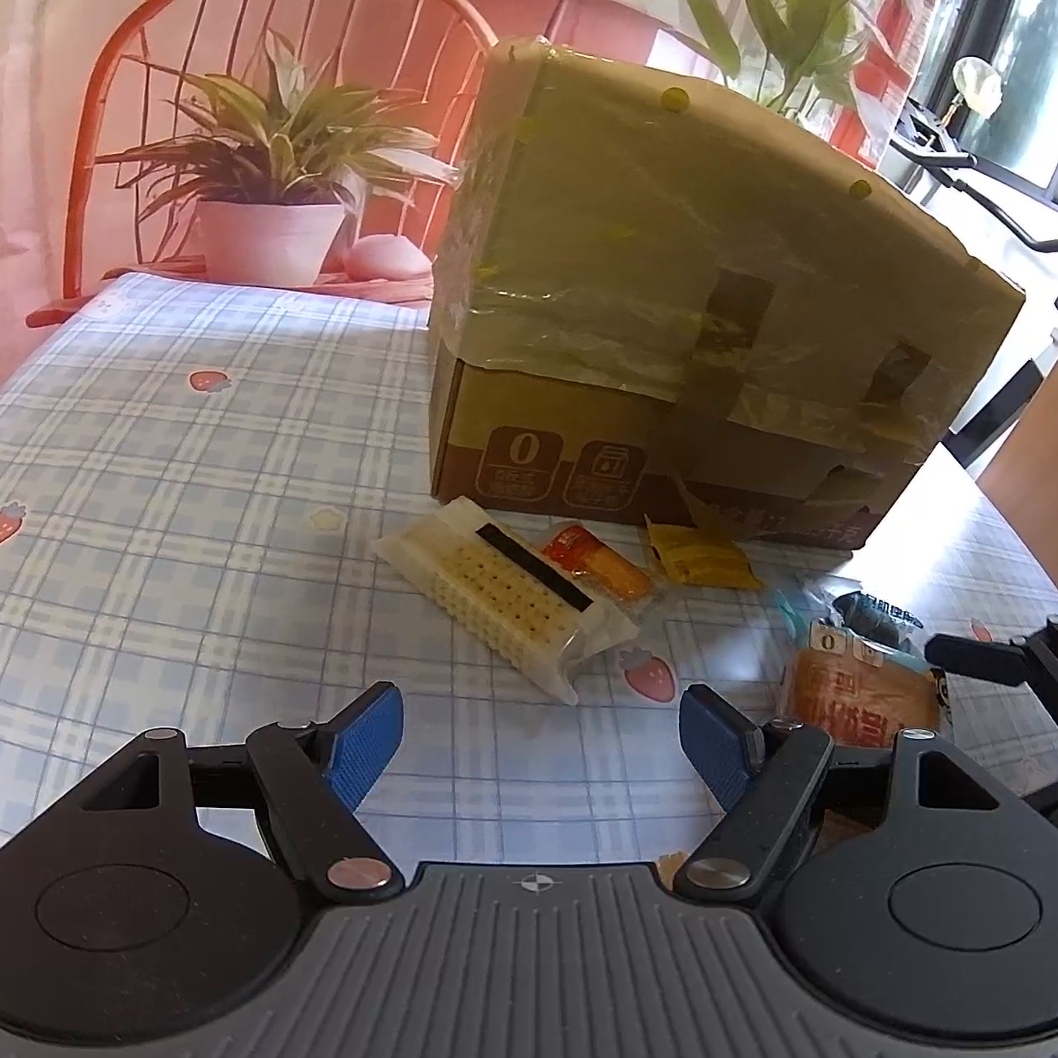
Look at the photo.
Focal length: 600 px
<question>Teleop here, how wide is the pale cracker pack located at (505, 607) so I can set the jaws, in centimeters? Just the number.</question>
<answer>4.6</answer>
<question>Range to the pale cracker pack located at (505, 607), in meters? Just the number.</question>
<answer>0.245</answer>
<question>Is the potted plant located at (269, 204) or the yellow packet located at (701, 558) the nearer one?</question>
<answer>yellow packet</answer>
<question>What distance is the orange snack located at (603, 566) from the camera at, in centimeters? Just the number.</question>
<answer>28.8</answer>
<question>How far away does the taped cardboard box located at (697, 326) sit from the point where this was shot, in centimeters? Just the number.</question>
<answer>24.2</answer>
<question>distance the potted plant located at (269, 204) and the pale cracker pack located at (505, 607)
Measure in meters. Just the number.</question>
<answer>0.455</answer>
